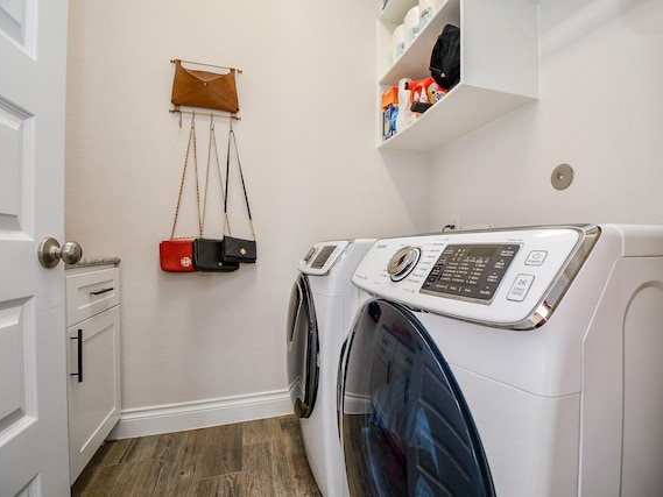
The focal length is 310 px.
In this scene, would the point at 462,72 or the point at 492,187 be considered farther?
the point at 492,187

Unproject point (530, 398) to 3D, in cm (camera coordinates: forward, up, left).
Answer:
(36, -18, -24)

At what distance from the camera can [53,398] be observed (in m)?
0.76

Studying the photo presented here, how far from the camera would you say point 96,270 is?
1.31 m

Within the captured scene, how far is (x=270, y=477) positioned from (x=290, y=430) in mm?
342

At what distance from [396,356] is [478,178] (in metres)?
1.20

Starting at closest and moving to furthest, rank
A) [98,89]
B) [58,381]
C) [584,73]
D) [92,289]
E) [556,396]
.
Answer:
1. [556,396]
2. [58,381]
3. [584,73]
4. [92,289]
5. [98,89]

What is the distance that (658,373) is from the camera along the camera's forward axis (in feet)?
1.42

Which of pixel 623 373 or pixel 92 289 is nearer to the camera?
pixel 623 373

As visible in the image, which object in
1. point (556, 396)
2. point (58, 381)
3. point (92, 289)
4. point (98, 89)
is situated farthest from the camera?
point (98, 89)

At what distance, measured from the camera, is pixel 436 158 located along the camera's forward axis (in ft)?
6.16

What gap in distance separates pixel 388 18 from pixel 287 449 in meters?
2.38

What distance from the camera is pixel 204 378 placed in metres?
1.65

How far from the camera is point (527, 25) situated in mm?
1154

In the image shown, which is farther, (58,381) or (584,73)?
(584,73)

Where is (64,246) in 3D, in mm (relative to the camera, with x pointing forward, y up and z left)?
(756, 6, 622)

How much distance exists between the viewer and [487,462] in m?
0.41

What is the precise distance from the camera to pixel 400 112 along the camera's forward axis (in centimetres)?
160

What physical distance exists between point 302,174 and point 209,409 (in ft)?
4.42

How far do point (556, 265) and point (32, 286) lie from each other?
0.99 meters

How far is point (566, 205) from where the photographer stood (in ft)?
3.48

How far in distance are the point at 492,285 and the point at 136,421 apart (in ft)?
5.92

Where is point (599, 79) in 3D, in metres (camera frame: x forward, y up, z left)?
(0.95, 0.54, -0.86)
